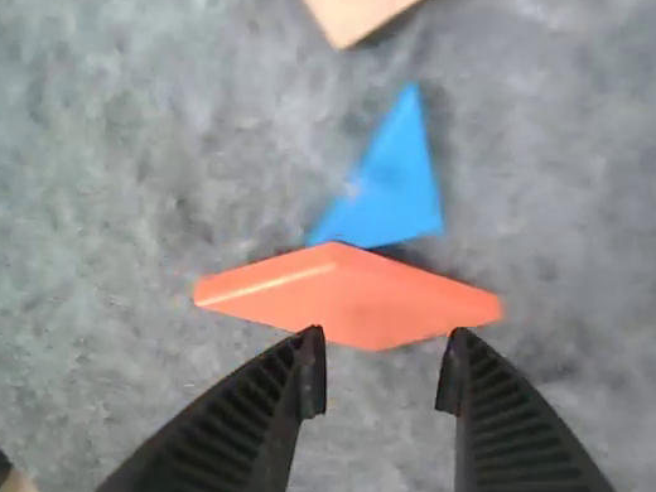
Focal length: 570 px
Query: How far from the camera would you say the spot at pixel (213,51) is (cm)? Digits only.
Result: 12.8
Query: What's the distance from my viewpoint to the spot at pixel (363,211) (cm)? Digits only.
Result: 13.5
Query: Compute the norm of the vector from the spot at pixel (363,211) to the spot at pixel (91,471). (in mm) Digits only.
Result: 116
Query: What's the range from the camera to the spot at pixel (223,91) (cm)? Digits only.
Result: 13.2
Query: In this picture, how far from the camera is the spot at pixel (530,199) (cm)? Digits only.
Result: 14.5
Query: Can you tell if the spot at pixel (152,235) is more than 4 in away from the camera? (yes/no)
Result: yes
